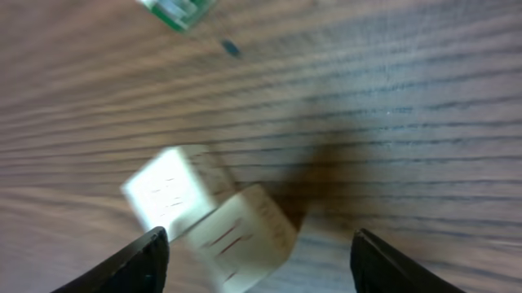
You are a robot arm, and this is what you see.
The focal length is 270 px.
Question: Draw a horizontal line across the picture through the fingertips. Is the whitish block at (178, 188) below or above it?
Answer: In the picture, the whitish block at (178, 188) is above the fingertips.

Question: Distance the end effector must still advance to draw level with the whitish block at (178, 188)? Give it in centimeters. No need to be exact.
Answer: I'd say 2 cm.

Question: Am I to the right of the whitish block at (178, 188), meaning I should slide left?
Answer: yes

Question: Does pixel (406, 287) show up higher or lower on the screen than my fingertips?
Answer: Pixel (406, 287) is lower in the 2D image.

